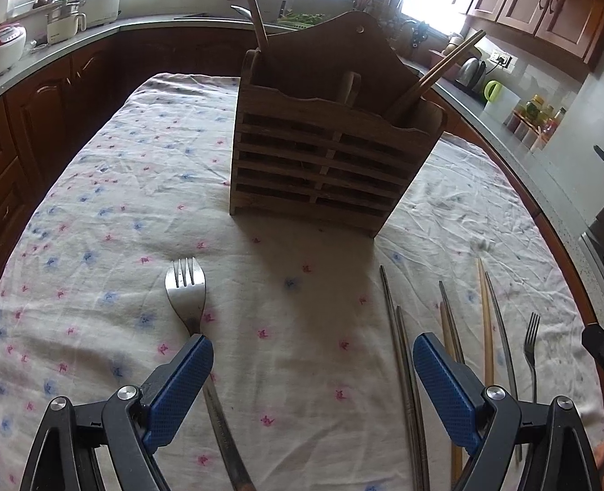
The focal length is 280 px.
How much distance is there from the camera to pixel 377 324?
0.203 metres

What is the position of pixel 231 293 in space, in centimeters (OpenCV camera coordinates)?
(-5.0, 3.3, 19.0)

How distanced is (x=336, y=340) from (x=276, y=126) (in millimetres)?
155

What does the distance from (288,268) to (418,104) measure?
0.577ft

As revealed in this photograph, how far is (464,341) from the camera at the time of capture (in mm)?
211

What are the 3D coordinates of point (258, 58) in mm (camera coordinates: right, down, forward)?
(-30, -127, 156)

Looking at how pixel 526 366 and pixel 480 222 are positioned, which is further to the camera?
pixel 480 222

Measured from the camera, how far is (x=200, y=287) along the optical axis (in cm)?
17.5

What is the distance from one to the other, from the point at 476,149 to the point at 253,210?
0.598m

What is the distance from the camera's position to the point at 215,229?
0.726 feet

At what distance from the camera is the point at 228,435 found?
0.129 metres

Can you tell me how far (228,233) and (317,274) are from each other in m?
0.079

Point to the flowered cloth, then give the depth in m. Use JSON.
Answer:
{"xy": [99, 217], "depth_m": 0.199}

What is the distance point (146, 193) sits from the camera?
229 mm

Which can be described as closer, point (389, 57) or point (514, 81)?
point (389, 57)

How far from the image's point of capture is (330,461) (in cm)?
13.1

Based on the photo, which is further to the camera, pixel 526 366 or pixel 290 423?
pixel 526 366

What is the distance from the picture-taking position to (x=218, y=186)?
25.6 cm
